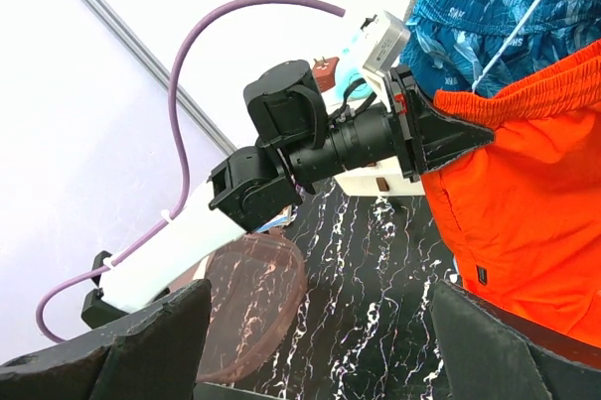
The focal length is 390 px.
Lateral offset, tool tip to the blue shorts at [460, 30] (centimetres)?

It's 15.4 centimetres right.

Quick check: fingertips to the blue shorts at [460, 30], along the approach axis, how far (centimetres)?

Roughly 35.8 centimetres ahead of the tips.

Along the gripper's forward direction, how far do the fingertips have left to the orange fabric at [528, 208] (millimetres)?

About 244 millimetres.

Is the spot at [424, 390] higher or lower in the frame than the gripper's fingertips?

The spot at [424, 390] is lower in the frame.

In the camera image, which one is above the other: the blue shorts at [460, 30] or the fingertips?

In the camera image, the blue shorts at [460, 30] is above the fingertips.

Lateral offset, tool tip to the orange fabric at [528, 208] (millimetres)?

253 millimetres right to line up with the orange fabric at [528, 208].

